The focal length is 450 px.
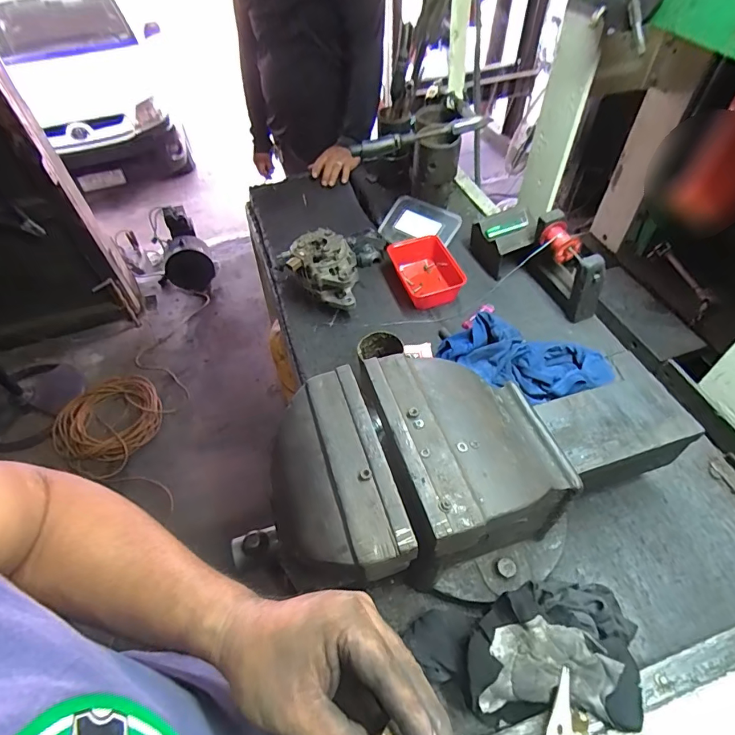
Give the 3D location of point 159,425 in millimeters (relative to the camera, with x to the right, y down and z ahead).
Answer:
(-790, 219, 1695)

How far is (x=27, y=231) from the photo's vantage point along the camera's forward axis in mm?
1467

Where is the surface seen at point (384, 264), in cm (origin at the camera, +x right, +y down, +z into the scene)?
(3.9, -23.2, 100.4)

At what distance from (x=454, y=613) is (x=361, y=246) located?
2.479 ft

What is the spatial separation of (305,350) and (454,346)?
290mm

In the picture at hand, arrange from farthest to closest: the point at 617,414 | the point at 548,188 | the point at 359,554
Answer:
the point at 548,188, the point at 617,414, the point at 359,554

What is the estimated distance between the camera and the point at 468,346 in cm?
73.1

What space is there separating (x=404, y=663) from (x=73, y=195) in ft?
5.880

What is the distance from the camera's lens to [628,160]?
3.896 ft

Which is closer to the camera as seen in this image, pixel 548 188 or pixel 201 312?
pixel 548 188

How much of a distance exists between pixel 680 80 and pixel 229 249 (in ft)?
7.605

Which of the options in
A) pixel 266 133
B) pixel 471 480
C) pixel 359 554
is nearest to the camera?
pixel 359 554

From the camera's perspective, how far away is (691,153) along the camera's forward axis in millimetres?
886

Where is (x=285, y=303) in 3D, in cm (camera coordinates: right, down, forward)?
(-17.6, -13.7, 95.6)

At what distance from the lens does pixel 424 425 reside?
42.7 centimetres

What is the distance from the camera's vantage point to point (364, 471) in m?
0.393

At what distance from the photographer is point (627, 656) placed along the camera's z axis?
1.649 ft

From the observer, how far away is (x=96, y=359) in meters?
1.884

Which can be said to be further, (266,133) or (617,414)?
(266,133)

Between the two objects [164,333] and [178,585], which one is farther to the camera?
[164,333]

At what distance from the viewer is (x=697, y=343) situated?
1.010 meters

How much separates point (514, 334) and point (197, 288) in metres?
1.774

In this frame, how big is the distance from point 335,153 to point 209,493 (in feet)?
4.127
